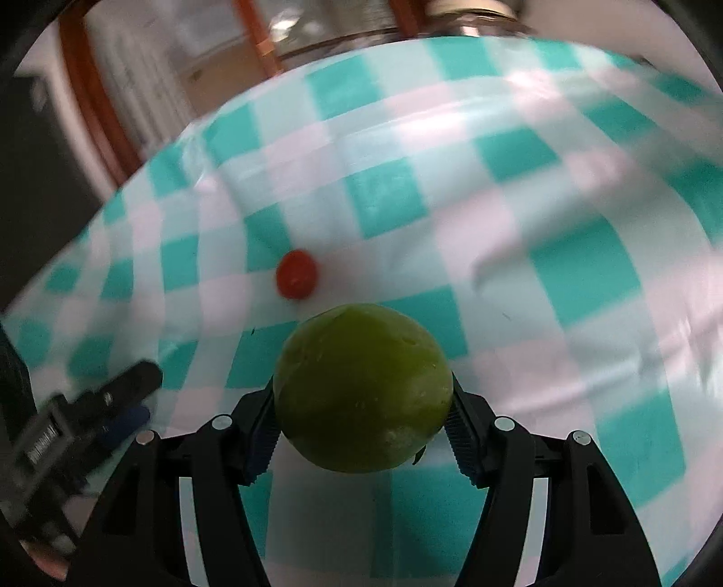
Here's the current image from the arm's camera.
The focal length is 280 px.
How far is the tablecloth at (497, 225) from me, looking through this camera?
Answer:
16.7 centimeters
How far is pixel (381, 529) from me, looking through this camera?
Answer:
9.2 centimeters
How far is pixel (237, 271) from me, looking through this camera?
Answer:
24.9 centimeters
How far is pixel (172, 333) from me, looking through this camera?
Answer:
24.7 centimeters
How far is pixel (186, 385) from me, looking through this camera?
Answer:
19.4 centimeters
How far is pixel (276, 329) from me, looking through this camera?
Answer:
20.7 centimeters
